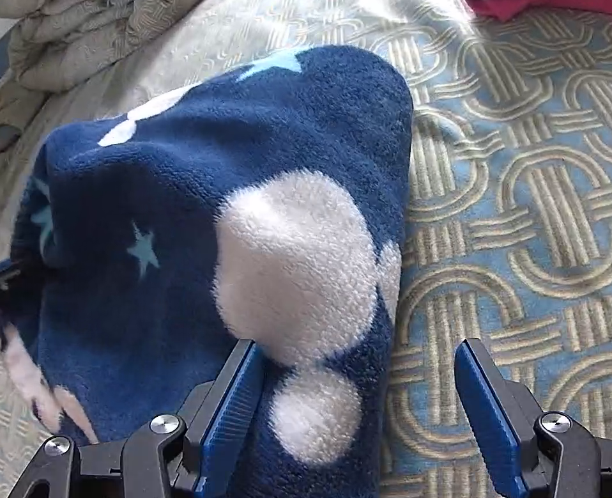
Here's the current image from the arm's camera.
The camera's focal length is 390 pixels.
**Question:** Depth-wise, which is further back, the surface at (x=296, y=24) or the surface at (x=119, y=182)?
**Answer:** The surface at (x=296, y=24)

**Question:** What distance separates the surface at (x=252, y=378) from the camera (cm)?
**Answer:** 11.2 cm

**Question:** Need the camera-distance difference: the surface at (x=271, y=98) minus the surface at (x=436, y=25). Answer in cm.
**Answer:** -13.1 cm

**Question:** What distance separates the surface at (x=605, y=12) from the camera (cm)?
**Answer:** 21.6 cm

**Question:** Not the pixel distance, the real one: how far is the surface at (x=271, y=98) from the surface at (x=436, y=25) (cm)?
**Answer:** 22.5 cm

